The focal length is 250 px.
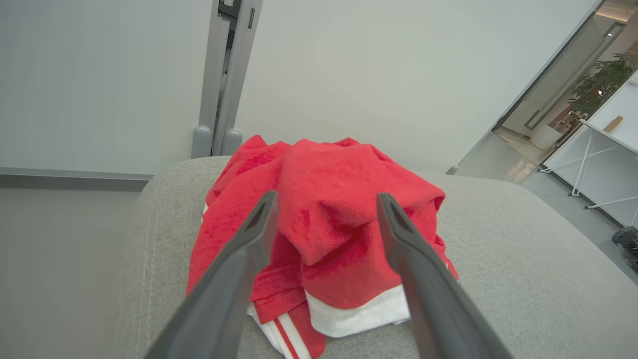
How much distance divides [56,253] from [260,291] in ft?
1.81

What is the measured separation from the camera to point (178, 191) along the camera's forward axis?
28.2 centimetres

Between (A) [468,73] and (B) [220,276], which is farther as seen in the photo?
(A) [468,73]

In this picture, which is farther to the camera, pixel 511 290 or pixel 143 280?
pixel 511 290

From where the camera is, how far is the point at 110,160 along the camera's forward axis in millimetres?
536

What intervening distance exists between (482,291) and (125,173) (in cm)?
73.5

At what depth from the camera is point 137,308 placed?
19.7cm

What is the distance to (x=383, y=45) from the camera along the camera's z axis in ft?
1.92

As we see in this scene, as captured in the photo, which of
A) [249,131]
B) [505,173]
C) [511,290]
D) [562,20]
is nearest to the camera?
[511,290]

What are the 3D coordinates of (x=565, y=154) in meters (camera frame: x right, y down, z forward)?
(3.030, -0.305, 2.903)

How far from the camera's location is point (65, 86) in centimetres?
41.9

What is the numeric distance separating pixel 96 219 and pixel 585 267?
3.502 feet

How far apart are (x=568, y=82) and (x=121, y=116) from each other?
467.3 centimetres

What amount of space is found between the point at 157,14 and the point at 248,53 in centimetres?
16.3

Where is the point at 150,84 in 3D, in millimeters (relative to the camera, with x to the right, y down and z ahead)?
(-329, -186, 470)

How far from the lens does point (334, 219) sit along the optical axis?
0.498 feet

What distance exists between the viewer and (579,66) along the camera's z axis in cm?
293.0

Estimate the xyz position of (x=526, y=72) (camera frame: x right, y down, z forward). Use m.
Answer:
(0.725, -0.374, 0.829)

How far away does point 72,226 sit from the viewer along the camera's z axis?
503mm

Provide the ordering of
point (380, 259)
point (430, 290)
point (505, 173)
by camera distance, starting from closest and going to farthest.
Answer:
point (430, 290), point (380, 259), point (505, 173)

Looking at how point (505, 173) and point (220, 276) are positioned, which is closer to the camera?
point (220, 276)

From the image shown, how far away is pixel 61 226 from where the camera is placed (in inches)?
19.39

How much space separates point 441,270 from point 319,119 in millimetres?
626
